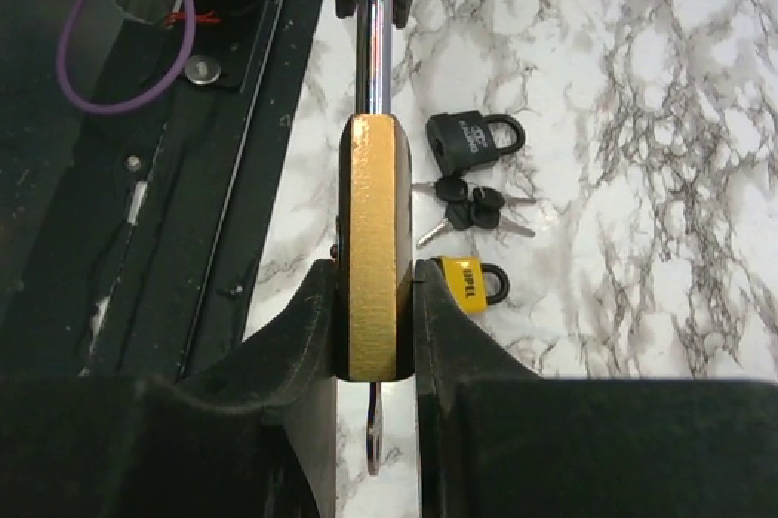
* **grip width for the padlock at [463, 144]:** 2.0 in
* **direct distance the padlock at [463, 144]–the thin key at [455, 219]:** 2.6 in
